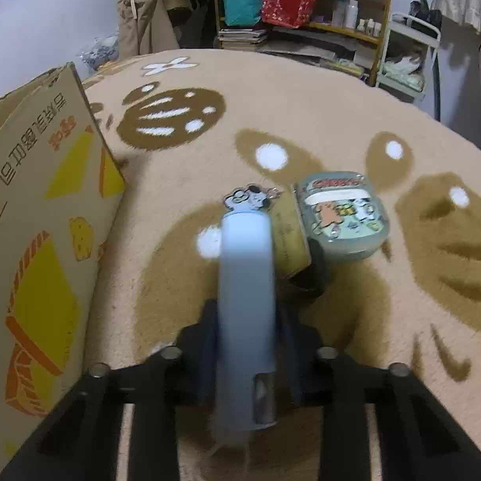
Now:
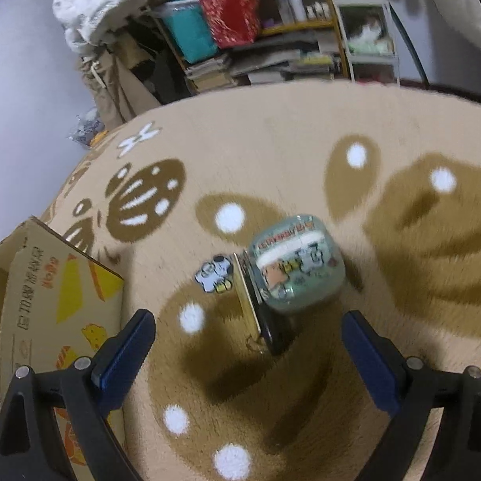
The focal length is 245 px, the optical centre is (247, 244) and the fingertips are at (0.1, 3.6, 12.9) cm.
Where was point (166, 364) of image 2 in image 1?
[167, 289]
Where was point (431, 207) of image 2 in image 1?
[449, 212]
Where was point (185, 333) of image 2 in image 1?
[200, 256]
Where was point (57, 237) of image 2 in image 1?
[83, 100]
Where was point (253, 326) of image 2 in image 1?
[300, 259]
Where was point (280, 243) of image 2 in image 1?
[335, 189]
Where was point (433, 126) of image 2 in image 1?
[456, 155]
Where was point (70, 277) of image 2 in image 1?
[78, 150]
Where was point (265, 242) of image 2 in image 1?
[319, 183]
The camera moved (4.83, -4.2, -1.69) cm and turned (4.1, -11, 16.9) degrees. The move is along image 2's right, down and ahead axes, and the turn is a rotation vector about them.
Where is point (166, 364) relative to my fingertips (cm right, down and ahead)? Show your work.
In image 1: (167, 289)
Lens distortion: too large to triangulate
Depth ≈ 15.4 cm
Right of the camera ≈ -5.8 cm
Down from the camera ≈ 8.6 cm
From the fingertips = (right, down, depth) - fingertips = (-5.8, 8.6, 15.4) - (0.1, 3.6, 12.9) = (-5.9, 5.0, 2.5) cm
Is that point where the fingertips would close? no
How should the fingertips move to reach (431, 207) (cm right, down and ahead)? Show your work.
In image 1: (449, 212)
Lens distortion: too large to triangulate
Depth ≈ 13.9 cm
Right of the camera ≈ 13.4 cm
Down from the camera ≈ -2.7 cm
From the fingertips = (right, down, depth) - fingertips = (13.4, -2.7, 13.9) - (0.1, 3.6, 12.9) = (13.3, -6.3, 1.0) cm
Is that point where the fingertips would close? no
